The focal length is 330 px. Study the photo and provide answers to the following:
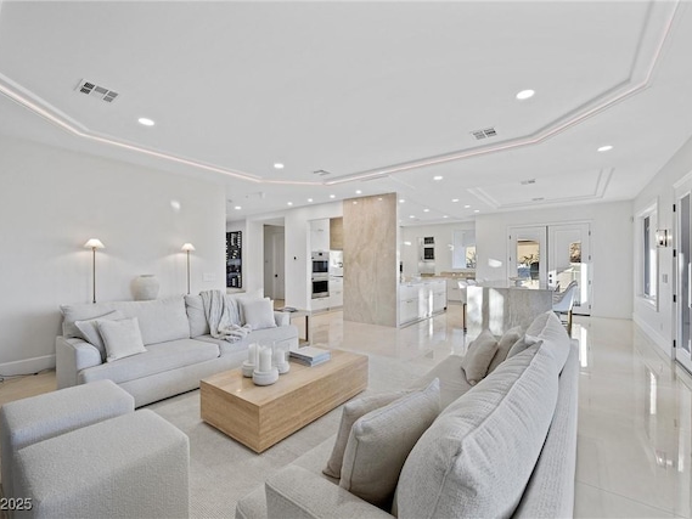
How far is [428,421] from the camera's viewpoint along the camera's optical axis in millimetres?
1161

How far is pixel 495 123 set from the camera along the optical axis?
339 centimetres

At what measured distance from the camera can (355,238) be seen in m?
7.22

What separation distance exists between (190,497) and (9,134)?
14.2 ft

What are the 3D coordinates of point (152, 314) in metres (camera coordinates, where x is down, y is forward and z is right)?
(0.60, 3.66, -2.10)

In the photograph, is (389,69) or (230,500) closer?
(230,500)

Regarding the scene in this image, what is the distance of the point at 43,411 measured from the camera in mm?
1824

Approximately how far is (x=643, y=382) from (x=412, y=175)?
383 centimetres

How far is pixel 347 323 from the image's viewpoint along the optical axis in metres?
6.94

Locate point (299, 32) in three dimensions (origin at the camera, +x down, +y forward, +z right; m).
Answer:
(-1.42, 2.08, -0.29)

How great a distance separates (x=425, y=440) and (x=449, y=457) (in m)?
0.13

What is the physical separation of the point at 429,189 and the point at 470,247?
5172 mm

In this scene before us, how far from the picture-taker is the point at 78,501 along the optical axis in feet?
4.32

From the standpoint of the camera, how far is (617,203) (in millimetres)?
7342

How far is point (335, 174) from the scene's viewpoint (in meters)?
5.42

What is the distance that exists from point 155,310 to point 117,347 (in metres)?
0.71

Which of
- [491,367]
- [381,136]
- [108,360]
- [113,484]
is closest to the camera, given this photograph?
[113,484]

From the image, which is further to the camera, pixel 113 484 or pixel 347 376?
pixel 347 376

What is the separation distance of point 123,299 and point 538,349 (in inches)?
201

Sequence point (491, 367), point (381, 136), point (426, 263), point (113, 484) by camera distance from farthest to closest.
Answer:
point (426, 263), point (381, 136), point (491, 367), point (113, 484)

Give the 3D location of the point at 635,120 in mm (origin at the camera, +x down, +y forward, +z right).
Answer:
(-1354, 3179, 2829)

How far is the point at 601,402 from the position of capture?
3.01 m

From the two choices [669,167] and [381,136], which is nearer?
[381,136]
